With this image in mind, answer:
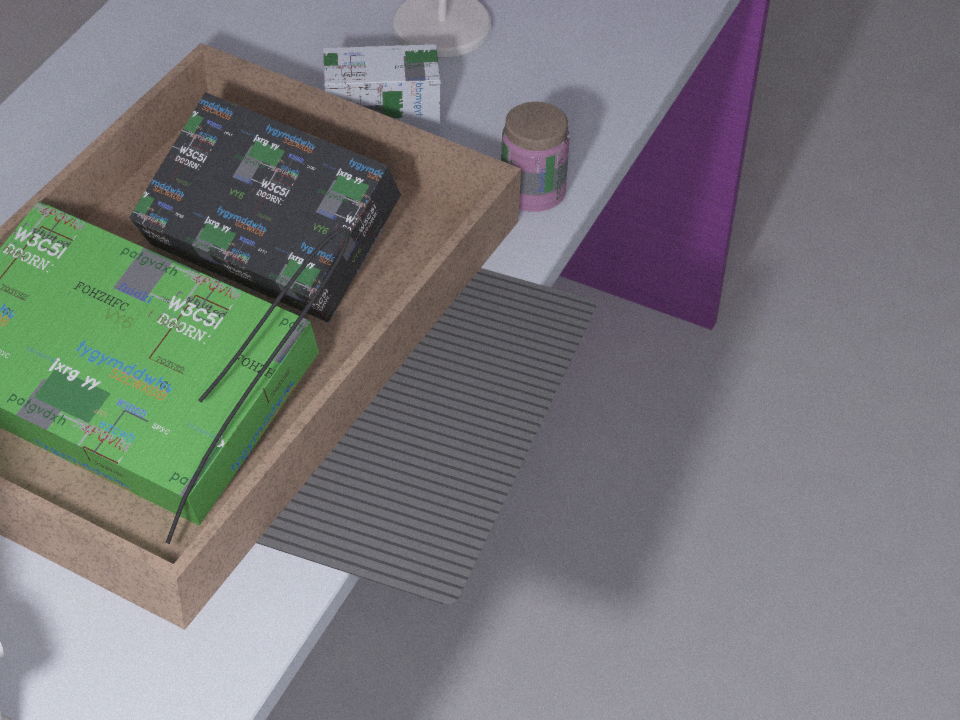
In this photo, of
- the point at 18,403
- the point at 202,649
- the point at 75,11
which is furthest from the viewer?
the point at 75,11

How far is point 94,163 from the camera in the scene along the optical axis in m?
1.952

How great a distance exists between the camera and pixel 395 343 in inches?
71.57

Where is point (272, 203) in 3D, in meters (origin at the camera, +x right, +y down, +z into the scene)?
(-0.206, -0.155, 1.873)

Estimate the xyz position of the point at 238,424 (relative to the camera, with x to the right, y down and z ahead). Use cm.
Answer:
(-21.8, 5.8, 170.2)

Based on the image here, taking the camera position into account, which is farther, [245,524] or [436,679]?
[436,679]

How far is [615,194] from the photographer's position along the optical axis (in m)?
2.747

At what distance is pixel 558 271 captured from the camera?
1.975 metres

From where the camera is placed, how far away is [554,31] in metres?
2.217

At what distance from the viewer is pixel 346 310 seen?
1.898m

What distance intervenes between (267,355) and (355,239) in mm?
186

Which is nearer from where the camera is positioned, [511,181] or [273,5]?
[511,181]

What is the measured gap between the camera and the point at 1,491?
5.393 feet

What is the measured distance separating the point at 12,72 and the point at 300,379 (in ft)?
5.255

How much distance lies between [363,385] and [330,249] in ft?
0.484

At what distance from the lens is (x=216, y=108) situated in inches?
75.79

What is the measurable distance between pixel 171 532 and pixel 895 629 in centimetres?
118.3

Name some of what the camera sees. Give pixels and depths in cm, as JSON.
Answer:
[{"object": "jar", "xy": [537, 153], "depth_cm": 194.2}]
